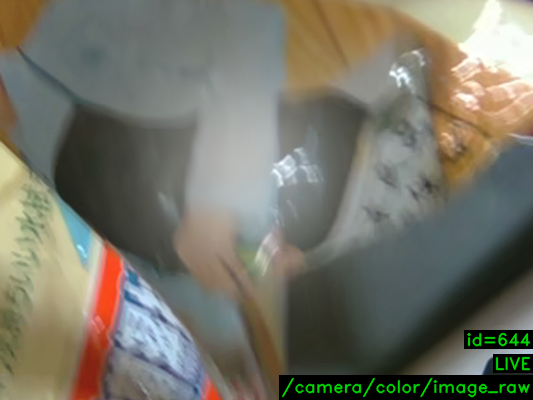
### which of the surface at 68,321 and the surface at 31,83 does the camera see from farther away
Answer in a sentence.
The surface at 68,321 is deeper.

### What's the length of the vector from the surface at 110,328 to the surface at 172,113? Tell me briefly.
Roughly 69 mm in a straight line.

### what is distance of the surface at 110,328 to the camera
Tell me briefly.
Estimated at 119 mm.

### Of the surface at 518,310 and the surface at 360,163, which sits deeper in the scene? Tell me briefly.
The surface at 518,310.

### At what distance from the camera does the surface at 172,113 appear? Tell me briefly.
71 mm, roughly.

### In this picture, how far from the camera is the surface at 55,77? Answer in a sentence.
Its depth is about 72 mm.

